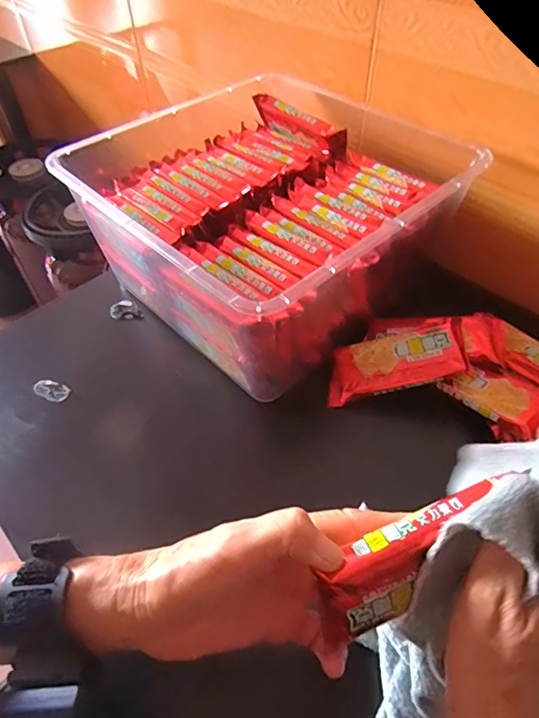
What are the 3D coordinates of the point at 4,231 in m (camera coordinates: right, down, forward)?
(-0.635, -0.304, 1.130)

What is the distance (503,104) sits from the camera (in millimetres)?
407

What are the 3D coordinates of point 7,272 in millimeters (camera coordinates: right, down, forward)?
(-688, -226, 1238)

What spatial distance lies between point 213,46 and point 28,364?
1293 millimetres

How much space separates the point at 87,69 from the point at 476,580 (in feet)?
4.37

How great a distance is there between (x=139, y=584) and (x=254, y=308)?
16.7cm

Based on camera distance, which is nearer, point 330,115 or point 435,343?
point 435,343

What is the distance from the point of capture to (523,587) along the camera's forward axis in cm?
21.3

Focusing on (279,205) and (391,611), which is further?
(279,205)

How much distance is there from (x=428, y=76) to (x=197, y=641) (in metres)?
0.49

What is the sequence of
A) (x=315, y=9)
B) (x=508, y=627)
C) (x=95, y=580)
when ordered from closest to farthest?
(x=508, y=627) → (x=95, y=580) → (x=315, y=9)

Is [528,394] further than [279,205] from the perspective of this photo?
No

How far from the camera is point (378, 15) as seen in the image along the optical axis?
1.461 feet

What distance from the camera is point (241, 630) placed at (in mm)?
249

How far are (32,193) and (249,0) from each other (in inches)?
23.70

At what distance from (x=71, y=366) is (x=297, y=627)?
322 millimetres

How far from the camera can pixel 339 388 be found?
16.59 inches

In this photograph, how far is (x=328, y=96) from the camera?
50.8 cm

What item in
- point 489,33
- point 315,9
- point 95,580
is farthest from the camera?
point 315,9

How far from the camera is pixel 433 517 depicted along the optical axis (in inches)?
9.17

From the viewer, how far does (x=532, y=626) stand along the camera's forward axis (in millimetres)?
208

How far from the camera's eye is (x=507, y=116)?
1.338 ft

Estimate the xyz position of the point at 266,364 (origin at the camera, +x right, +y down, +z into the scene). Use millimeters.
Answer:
(-2, 5, 376)
